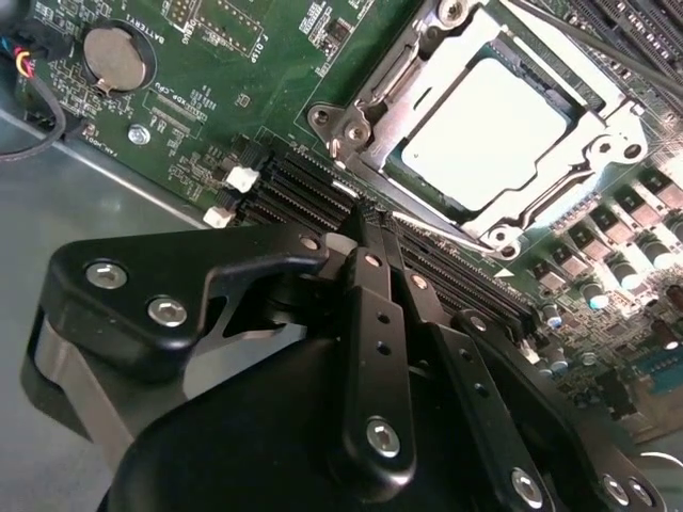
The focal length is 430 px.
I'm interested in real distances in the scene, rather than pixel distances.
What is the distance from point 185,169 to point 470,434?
0.462 feet

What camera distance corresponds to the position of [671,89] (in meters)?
0.131

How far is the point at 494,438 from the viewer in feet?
0.233

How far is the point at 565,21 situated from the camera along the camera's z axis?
12.4 centimetres

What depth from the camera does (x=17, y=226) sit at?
0.180 metres

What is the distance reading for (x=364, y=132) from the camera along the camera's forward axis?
0.471ft

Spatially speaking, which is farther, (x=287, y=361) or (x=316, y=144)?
(x=316, y=144)

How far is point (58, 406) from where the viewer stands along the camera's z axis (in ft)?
0.253

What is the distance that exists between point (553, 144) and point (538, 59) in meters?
0.029

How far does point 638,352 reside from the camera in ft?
0.676

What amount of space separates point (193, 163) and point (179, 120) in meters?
0.017

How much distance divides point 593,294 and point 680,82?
8.5cm

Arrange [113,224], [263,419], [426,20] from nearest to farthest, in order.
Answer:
[263,419]
[426,20]
[113,224]

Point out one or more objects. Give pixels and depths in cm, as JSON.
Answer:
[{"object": "round coin battery", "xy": [112, 59], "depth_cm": 13.7}, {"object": "green circuit board", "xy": [213, 64], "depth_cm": 14.1}, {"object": "silver cpu cover", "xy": [592, 144], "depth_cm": 13.9}]

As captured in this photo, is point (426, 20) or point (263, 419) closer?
point (263, 419)

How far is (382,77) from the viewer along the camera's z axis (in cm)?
13.4

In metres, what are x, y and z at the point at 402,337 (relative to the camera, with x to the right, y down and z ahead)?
(0.013, 0.018, 0.089)

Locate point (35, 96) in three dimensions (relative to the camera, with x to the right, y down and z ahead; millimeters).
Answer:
(-109, -57, 151)
